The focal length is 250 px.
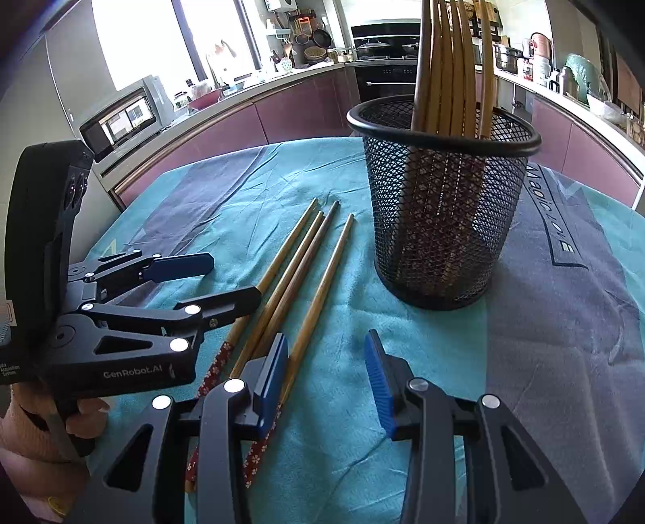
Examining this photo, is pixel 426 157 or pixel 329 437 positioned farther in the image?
pixel 329 437

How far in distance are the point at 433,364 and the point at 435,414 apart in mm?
53

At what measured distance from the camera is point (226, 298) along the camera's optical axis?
127mm

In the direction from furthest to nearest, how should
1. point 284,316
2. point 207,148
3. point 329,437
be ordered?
point 207,148 > point 284,316 > point 329,437

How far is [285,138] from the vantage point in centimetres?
113.3

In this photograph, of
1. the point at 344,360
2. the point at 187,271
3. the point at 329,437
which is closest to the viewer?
the point at 329,437

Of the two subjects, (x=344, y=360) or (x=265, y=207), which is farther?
(x=265, y=207)

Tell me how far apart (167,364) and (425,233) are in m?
0.117

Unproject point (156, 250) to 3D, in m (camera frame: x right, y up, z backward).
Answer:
(-0.192, 0.033, -0.234)

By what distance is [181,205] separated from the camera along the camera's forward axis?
0.939 feet

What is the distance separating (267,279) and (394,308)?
3.34 inches

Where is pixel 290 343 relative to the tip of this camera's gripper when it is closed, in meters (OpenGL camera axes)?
(-0.020, 0.001, -0.005)

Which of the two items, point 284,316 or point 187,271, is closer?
point 284,316

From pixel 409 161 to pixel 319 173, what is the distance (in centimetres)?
18.8

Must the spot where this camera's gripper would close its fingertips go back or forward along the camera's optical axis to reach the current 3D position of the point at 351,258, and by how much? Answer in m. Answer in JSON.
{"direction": "forward", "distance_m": 0.035}

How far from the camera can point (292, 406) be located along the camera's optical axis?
4.39 inches

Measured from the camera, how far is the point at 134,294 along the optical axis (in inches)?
7.57

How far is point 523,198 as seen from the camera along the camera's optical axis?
16.1cm

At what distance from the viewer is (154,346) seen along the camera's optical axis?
76 mm

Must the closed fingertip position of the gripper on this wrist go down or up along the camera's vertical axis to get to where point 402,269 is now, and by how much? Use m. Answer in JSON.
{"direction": "up", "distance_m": 0.042}

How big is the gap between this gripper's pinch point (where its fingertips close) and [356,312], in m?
0.026

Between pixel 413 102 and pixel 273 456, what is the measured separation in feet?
0.663

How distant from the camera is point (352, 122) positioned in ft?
0.275

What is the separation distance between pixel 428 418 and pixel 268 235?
178 mm

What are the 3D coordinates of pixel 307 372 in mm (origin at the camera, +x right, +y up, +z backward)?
(-9, -48, -122)

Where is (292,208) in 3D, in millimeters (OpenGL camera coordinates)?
(-29, 65, -217)

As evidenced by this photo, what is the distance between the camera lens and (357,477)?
0.273 ft
